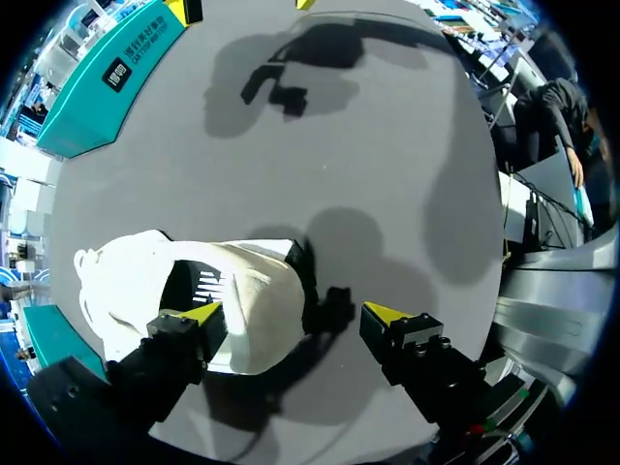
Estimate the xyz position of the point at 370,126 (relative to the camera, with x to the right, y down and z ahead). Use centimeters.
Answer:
(7.4, -11.5, 19.5)

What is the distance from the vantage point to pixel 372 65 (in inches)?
8.03

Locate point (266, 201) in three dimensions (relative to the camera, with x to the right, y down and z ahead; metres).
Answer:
(-0.034, -0.028, 0.192)

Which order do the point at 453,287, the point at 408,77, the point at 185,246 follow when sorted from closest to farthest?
the point at 185,246
the point at 453,287
the point at 408,77

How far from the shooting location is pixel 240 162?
0.648ft

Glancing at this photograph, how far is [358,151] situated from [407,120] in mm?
83

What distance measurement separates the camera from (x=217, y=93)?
0.687 feet

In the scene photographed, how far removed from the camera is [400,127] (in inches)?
7.62

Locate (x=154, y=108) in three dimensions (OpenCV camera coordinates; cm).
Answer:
(-23.4, -19.3, 21.5)

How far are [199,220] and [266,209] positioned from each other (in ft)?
0.244

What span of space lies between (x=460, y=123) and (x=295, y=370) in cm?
36.9

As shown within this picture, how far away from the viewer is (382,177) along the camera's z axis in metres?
0.189

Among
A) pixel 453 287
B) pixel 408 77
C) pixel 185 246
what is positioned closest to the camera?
pixel 185 246

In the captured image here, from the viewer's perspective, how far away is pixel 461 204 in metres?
0.182

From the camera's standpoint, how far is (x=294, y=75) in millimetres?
206

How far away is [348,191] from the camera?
190 mm

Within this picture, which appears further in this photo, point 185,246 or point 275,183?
point 275,183

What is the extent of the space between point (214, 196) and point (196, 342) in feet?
0.530

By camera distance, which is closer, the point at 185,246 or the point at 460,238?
the point at 185,246

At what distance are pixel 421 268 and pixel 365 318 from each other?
12.1cm

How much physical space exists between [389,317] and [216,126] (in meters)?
0.248

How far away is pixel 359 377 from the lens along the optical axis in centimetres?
17.1
